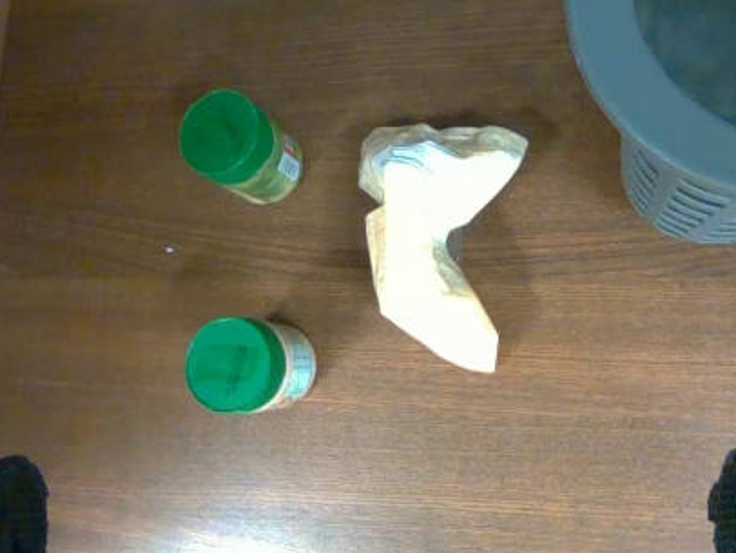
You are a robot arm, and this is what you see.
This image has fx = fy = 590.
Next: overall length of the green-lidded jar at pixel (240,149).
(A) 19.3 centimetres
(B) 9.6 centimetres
B
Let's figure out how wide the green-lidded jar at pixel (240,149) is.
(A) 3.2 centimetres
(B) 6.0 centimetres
B
